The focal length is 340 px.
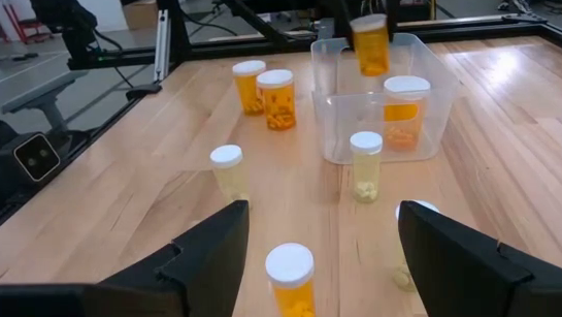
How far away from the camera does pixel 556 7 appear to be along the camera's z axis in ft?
10.61

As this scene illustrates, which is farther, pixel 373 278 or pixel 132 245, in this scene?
pixel 132 245

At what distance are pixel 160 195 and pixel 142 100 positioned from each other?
275 millimetres

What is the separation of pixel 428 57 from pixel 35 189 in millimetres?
455

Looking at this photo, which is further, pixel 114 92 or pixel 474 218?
pixel 114 92

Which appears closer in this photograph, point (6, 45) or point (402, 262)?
point (402, 262)

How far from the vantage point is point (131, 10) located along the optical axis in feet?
12.52

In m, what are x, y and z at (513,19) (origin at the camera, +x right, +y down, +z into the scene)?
(0.468, -0.280, 0.642)

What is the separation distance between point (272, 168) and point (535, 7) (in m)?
4.25

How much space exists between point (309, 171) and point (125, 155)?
0.717ft

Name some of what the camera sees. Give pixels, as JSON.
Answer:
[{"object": "clear bin", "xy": [332, 132]}]

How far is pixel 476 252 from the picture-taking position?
0.07 m

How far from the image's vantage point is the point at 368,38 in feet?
1.15

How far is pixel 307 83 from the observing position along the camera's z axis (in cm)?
53.9

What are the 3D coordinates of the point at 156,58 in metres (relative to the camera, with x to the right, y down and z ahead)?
(-0.237, -0.191, 0.648)

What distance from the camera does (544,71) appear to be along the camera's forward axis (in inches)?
18.89

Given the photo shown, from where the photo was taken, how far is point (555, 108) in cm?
38.5

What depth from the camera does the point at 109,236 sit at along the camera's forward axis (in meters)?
0.29
